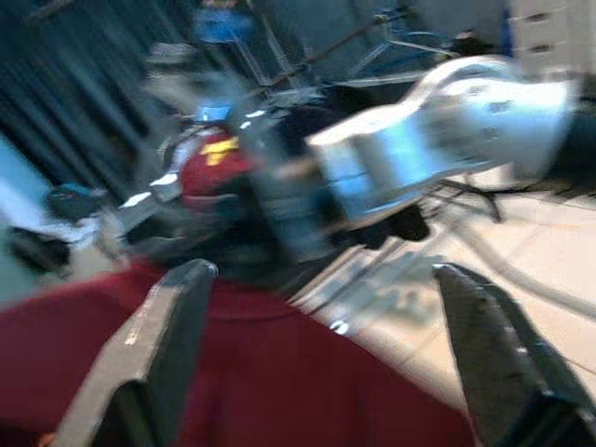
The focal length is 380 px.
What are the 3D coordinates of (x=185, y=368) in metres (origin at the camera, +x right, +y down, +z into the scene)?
(-0.026, 0.033, 0.084)

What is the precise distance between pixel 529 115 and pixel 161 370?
20.6 cm

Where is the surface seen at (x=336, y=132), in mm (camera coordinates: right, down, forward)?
(20, -50, 214)

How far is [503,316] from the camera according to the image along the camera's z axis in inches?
3.17

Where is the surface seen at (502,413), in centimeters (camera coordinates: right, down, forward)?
(4.0, 3.8, 7.4)

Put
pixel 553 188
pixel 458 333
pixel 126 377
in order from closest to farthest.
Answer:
1. pixel 126 377
2. pixel 458 333
3. pixel 553 188

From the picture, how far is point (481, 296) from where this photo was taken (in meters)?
0.086

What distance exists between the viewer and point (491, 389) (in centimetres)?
7.9

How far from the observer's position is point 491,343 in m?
0.080

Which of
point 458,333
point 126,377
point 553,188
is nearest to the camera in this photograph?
point 126,377

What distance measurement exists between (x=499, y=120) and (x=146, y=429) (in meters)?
0.204

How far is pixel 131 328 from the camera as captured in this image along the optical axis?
0.077 metres

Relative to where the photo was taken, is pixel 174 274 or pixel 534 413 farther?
pixel 174 274

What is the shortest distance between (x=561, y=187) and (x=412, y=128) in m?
0.083

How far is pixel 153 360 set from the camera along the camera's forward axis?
68mm

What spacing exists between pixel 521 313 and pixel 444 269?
0.093ft

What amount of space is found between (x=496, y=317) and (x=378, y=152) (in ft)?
0.451

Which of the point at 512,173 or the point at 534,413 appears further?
the point at 512,173

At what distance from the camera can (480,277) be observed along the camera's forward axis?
9.7cm

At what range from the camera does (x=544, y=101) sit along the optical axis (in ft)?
0.632

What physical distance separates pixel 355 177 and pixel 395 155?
0.024 m

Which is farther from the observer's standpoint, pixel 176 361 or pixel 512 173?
pixel 512 173

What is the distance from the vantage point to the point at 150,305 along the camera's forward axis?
0.082m
